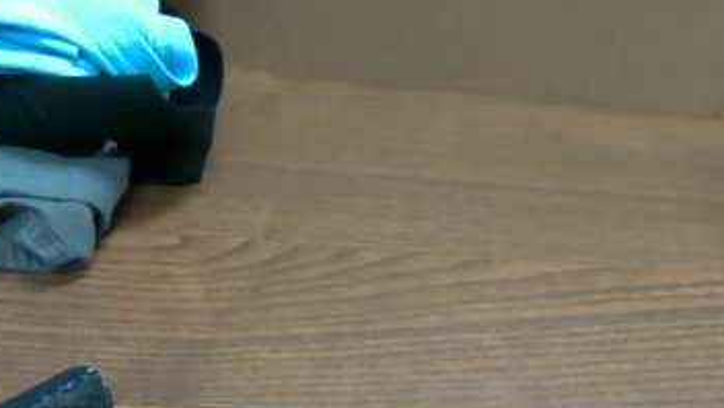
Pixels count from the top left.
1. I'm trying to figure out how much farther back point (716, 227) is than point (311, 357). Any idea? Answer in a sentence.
The depth offset of point (716, 227) relative to point (311, 357) is 0.131 meters.
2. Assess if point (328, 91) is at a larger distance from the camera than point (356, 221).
Yes
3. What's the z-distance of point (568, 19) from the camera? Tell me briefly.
Point (568, 19) lies at roughly 0.575 meters from the camera.
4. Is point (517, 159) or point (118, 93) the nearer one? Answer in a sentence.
For point (517, 159) versus point (118, 93), closer to the camera is point (118, 93).
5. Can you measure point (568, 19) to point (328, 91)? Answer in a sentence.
The real-world distance between point (568, 19) and point (328, 91) is approximately 0.224 meters.
